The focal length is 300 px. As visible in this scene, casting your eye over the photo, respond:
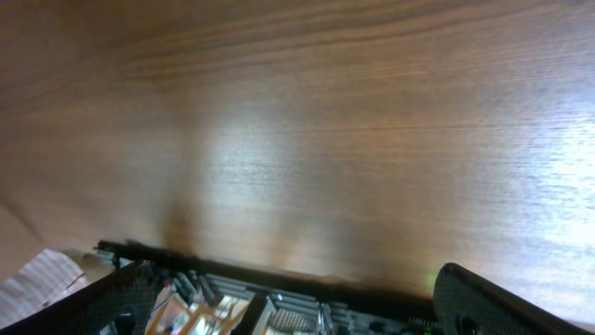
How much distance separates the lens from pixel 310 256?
0.40 m

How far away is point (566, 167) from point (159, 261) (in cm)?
62.8

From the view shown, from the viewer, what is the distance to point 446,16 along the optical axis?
0.19 m

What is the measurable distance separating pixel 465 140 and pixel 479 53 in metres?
0.07

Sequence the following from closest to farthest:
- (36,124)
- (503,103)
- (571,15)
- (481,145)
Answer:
(571,15) < (503,103) < (481,145) < (36,124)

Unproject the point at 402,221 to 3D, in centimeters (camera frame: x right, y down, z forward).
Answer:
(10.8, 5.6, 30.4)

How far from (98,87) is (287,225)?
0.930 feet

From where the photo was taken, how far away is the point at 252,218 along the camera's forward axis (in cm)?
39.8

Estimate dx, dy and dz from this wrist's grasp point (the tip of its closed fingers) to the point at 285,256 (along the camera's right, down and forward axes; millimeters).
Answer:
(-12, 91, 329)

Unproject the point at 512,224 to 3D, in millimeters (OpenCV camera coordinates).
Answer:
(188, 50, 258)

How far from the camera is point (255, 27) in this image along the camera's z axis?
0.787 ft

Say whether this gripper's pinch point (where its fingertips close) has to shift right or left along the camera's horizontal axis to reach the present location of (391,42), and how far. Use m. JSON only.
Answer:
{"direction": "right", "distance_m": 0.068}

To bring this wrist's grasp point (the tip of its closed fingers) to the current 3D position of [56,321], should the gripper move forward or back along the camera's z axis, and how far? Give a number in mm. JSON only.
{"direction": "back", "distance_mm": 37}

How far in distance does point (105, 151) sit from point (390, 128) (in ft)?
1.32

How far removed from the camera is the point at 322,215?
1.126ft

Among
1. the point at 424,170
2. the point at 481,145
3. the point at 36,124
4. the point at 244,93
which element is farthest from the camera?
the point at 36,124

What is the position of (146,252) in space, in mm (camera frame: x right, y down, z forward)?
(-304, 176, 615)

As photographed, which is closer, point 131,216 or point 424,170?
point 424,170

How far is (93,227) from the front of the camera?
645 millimetres

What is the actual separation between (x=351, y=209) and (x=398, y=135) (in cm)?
10.4

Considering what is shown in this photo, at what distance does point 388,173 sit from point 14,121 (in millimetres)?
593

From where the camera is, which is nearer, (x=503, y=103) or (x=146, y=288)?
(x=146, y=288)

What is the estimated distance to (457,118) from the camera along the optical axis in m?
0.22

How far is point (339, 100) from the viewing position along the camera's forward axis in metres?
0.25

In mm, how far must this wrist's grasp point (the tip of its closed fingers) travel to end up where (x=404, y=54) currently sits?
179

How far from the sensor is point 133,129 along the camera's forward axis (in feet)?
1.25

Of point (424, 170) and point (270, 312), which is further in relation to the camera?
point (270, 312)
